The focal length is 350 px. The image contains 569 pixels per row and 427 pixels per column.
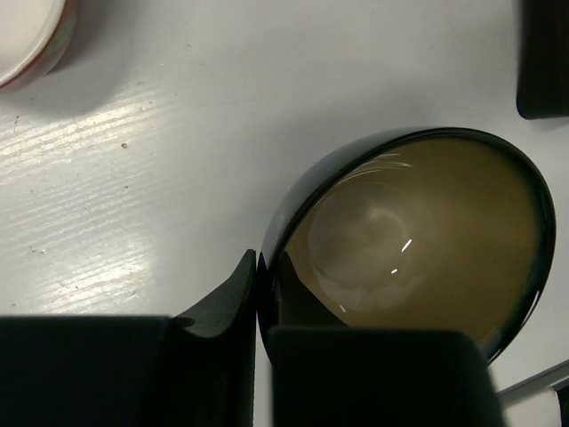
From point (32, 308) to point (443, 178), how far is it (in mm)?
233

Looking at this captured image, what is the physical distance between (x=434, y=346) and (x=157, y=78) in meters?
0.195

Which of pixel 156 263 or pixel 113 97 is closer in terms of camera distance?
pixel 113 97

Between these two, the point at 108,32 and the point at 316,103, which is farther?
the point at 316,103

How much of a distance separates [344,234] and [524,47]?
181 mm

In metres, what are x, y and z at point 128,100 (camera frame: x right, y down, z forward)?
(-0.083, -0.062, 0.186)

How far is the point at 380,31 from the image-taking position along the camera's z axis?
0.207 m

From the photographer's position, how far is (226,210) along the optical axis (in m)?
0.211

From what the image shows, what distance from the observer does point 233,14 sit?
188 mm

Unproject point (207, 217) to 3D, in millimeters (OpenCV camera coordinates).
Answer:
(-45, 1, 209)

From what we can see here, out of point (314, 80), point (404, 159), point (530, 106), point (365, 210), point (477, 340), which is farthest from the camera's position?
point (530, 106)

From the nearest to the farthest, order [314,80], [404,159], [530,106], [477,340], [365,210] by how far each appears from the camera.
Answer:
1. [477,340]
2. [404,159]
3. [365,210]
4. [314,80]
5. [530,106]

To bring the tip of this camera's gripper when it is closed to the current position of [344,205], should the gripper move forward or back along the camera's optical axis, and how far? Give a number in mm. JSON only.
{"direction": "forward", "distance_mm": 33}

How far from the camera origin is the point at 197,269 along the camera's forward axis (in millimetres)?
215

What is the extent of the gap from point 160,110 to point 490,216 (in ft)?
0.576

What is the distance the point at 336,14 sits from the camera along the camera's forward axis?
0.199 m

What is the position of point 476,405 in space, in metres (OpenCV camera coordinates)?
(0.016, 0.016, 0.028)

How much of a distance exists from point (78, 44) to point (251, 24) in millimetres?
90

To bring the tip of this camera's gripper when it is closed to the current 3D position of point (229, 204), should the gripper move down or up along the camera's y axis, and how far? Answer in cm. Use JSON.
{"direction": "up", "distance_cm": 2.5}

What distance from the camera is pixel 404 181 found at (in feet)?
0.559

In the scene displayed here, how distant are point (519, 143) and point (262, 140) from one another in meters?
0.186

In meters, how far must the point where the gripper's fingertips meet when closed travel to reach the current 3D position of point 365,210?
0.063

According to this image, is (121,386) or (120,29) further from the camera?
(120,29)

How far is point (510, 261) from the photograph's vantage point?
0.158 m

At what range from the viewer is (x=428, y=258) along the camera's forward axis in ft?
0.586

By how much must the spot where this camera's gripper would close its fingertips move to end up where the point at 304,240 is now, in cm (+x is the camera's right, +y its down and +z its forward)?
(1.7, -0.5, 3.3)

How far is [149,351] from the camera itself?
0.040 metres
